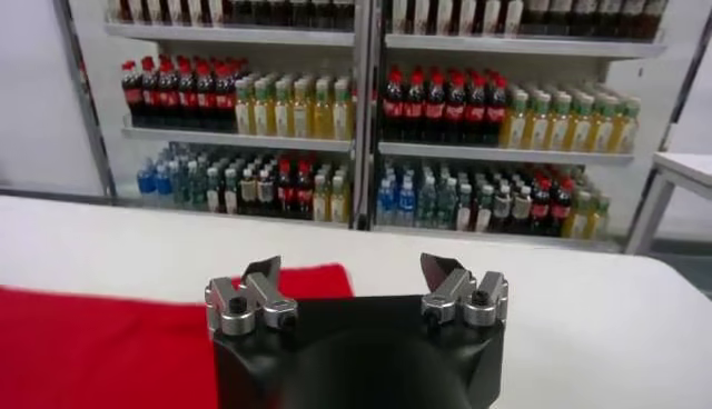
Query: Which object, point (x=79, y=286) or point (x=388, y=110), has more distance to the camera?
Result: Point (x=388, y=110).
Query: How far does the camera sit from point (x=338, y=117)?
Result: 1.32 meters.
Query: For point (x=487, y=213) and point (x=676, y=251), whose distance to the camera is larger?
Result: Point (x=676, y=251).
